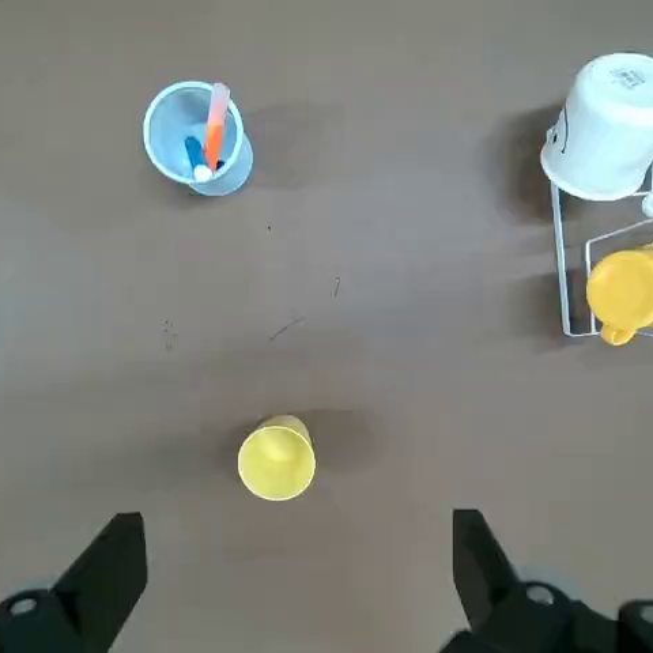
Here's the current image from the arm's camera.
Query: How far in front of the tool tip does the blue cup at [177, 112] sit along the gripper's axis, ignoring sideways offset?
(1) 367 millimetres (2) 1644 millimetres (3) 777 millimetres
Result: (1) 367 millimetres
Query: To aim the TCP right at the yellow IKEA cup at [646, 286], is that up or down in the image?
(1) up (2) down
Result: (1) up
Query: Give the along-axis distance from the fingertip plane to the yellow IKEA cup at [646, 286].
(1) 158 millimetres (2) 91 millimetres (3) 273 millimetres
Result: (3) 273 millimetres
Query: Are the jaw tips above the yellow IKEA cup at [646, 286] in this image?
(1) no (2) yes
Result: (1) no
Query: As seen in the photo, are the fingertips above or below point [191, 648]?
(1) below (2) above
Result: (2) above
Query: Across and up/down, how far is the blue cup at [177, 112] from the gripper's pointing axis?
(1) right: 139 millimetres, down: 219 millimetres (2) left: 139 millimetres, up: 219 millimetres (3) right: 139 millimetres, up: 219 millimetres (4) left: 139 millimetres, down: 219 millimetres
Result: (2) left: 139 millimetres, up: 219 millimetres
